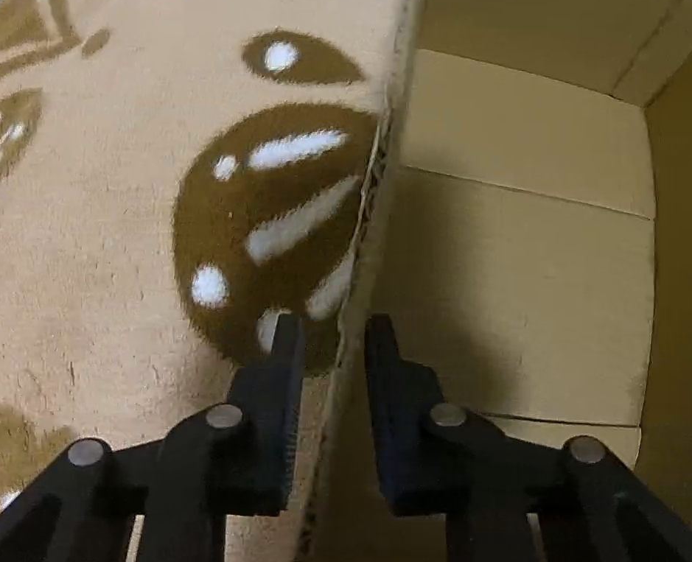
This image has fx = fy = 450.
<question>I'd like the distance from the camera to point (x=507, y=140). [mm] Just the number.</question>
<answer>200</answer>
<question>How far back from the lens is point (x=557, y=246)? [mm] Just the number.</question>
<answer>191</answer>
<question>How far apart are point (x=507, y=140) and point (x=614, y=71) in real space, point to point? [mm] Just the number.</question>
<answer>73</answer>
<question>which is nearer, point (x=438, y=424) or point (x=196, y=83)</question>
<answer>point (x=438, y=424)</answer>
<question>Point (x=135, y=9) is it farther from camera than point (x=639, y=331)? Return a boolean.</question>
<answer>true</answer>
